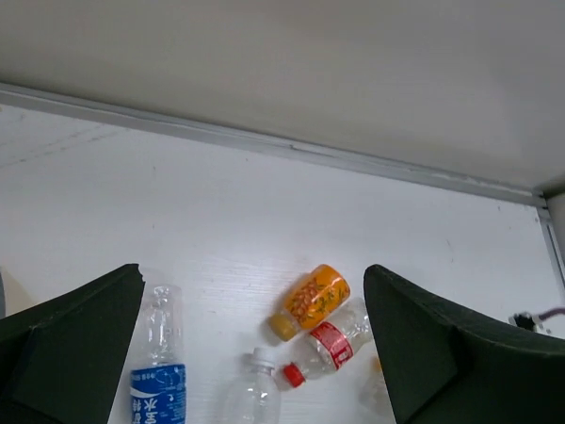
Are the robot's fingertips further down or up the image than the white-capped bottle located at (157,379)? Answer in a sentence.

In the image, the robot's fingertips appear further up.

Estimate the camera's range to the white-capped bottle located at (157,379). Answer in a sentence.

The image puts the white-capped bottle located at (157,379) at a depth of 410 mm.

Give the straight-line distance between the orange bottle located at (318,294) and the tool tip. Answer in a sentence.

The orange bottle located at (318,294) sits 368 mm from the gripper's fingertips.

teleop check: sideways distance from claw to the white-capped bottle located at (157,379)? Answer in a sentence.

The sideways correction needed to align the end effector with the white-capped bottle located at (157,379) is 116 mm to the left.

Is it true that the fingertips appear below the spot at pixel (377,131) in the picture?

Yes.

